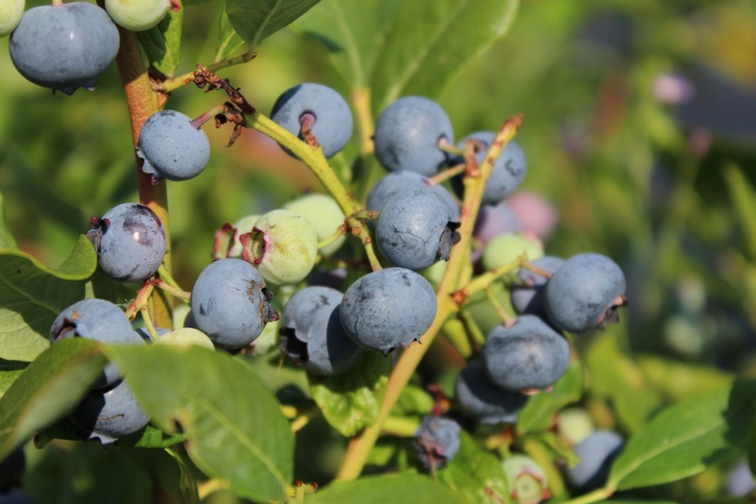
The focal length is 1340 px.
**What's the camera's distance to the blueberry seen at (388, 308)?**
21cm

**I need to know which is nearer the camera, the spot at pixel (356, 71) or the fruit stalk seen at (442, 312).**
the fruit stalk seen at (442, 312)

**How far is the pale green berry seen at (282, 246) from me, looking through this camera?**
22cm

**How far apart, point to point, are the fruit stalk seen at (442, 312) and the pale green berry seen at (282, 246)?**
3cm

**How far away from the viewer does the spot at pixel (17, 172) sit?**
33cm

